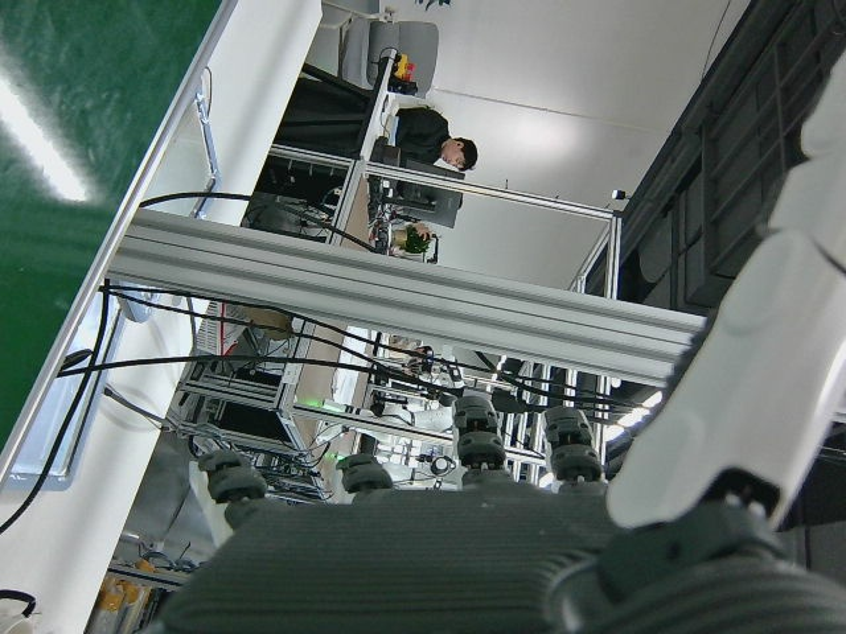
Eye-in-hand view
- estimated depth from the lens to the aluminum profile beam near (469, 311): 50.4 cm
